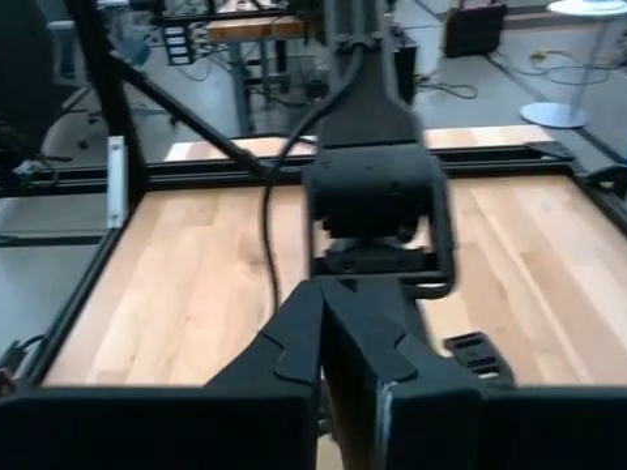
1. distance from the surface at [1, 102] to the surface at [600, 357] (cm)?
297.8
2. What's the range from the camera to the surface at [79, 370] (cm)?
44.7
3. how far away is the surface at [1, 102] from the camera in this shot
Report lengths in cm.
234.1
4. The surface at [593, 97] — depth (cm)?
313.8
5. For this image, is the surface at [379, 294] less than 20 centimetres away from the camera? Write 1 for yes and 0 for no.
0
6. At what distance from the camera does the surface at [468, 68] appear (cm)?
369.2
